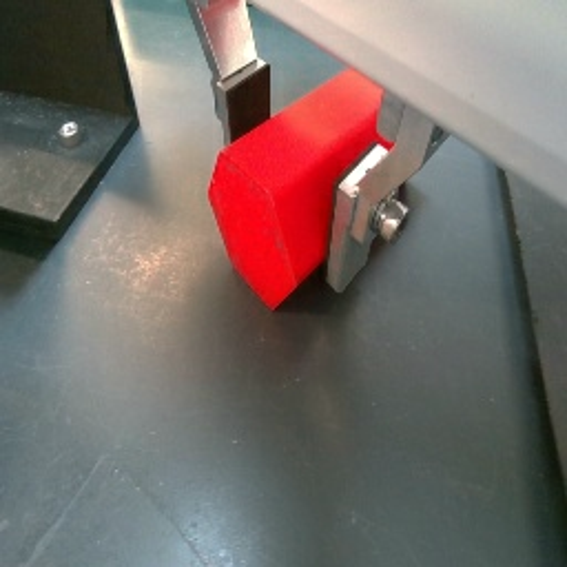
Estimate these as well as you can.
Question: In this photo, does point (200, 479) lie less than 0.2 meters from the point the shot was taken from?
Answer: Yep.

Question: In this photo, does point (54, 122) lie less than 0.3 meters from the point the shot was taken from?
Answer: Yep.

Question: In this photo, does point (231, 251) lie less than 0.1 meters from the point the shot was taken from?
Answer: Nope.

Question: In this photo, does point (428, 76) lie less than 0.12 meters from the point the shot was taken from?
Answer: Yep.

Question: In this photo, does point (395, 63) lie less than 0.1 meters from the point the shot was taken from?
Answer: Yep.

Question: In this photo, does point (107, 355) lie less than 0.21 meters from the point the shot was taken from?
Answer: Yep.

